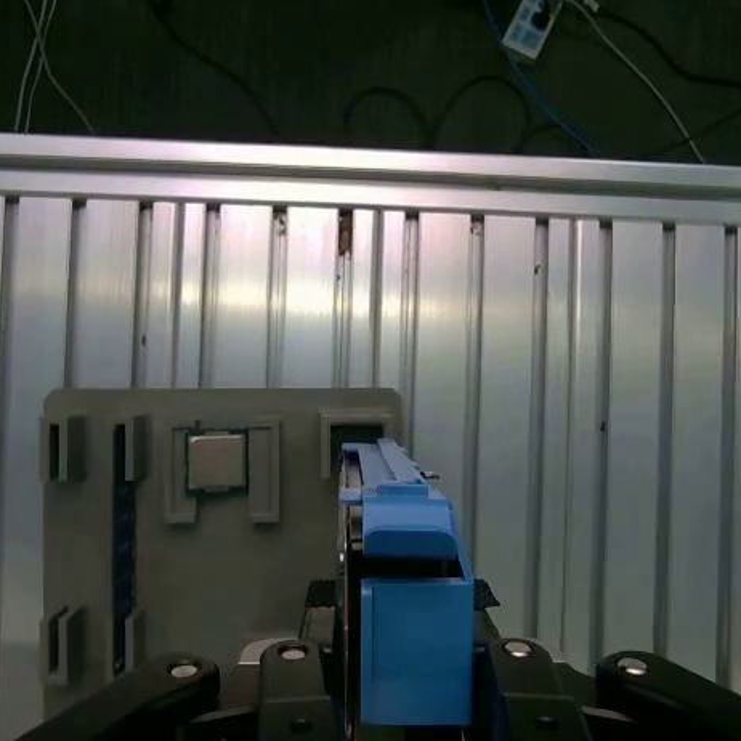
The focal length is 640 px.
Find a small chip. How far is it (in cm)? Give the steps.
Position in the image: (217, 459)
Edge pixels: (217, 432), (217, 491)
Apparent size = 491 − 432 = 59 px
Physical size ≈ 3.4 cm
Distance from the camera = focal length × physical size / apparent size = 640 × 3.4 / 59 = 36.9 cm
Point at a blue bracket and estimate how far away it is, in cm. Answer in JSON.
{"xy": [404, 611], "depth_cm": 11.7}
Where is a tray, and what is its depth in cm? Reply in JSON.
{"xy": [100, 581], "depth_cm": 36.1}
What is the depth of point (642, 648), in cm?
38.2
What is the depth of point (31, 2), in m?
1.210
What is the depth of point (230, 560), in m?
0.366
